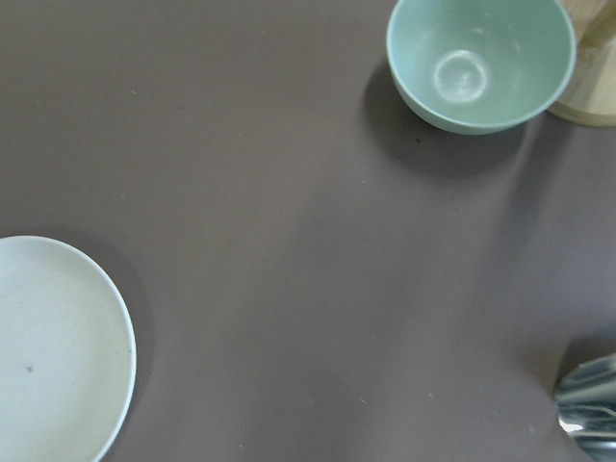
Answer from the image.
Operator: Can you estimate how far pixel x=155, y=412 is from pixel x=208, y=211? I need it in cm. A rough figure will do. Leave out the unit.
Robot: 16
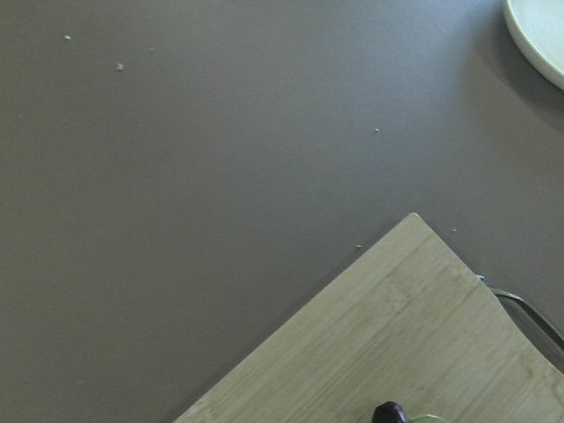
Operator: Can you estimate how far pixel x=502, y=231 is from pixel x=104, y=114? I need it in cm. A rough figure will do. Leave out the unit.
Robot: 31
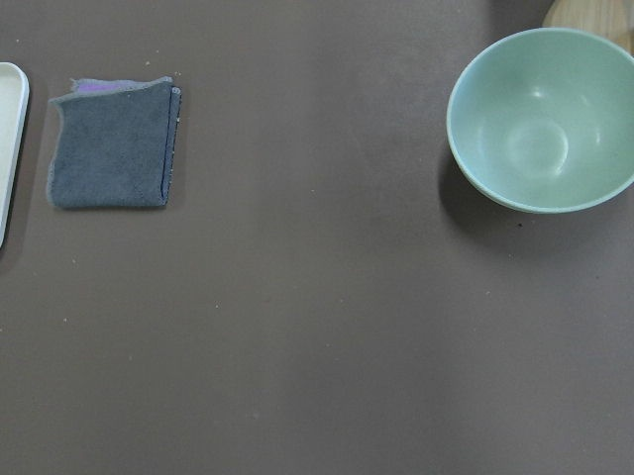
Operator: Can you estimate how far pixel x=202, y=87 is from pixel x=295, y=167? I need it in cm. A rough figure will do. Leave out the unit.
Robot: 13
